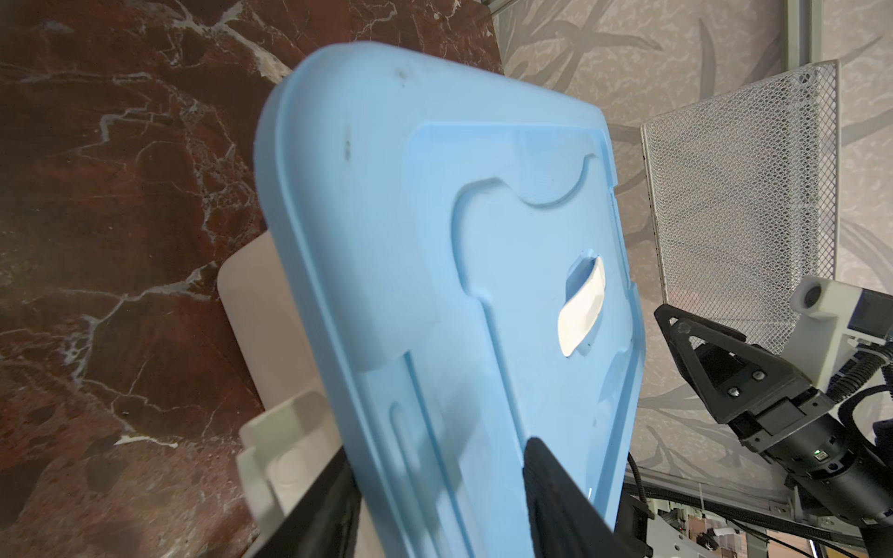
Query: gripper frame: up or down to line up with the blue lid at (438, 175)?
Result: Up
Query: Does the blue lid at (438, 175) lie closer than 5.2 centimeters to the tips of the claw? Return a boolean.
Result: False
